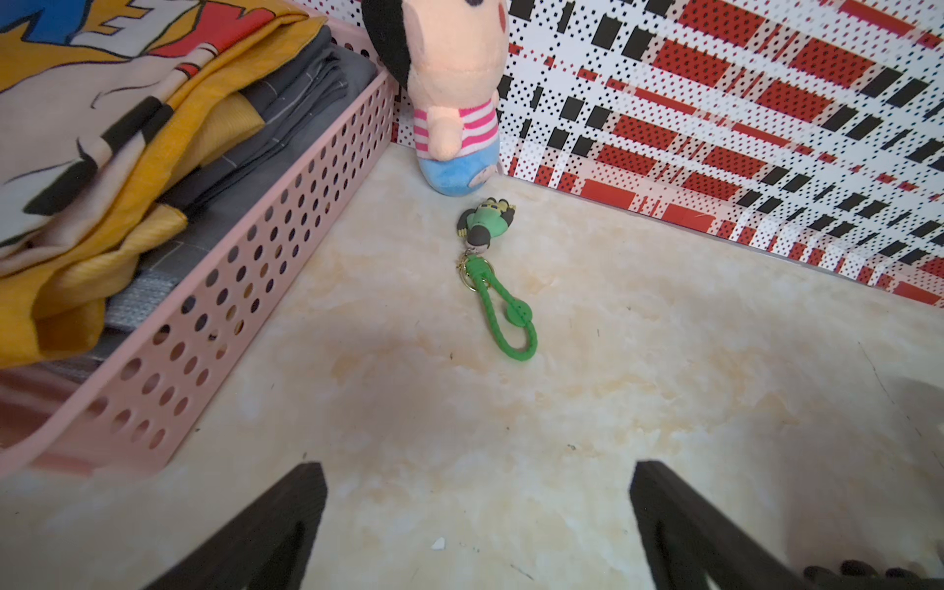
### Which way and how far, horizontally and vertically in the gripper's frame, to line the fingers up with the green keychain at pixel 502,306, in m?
Go 0.021 meters right and 0.046 meters down.

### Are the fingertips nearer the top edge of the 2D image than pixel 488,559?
Yes.

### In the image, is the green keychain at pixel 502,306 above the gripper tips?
Yes.

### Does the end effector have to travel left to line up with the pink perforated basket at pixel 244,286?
yes

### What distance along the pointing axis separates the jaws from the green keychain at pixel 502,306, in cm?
Approximately 17.7 centimeters.

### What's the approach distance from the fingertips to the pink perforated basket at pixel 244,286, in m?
0.100 meters ahead.

